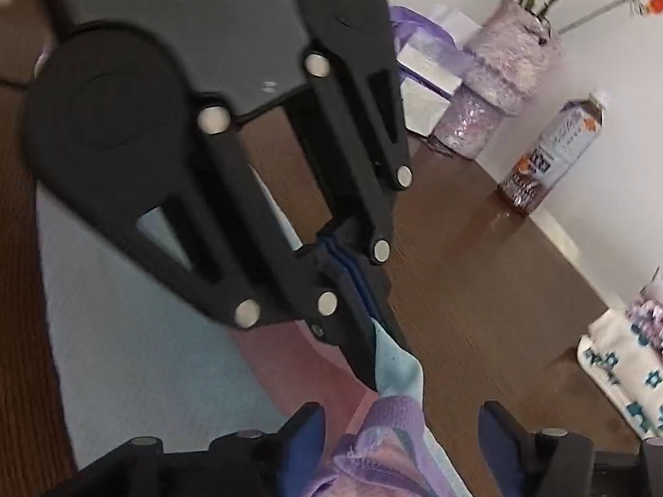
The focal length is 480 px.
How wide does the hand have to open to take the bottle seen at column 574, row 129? 6.1 centimetres.
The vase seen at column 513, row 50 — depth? 60.5 centimetres.
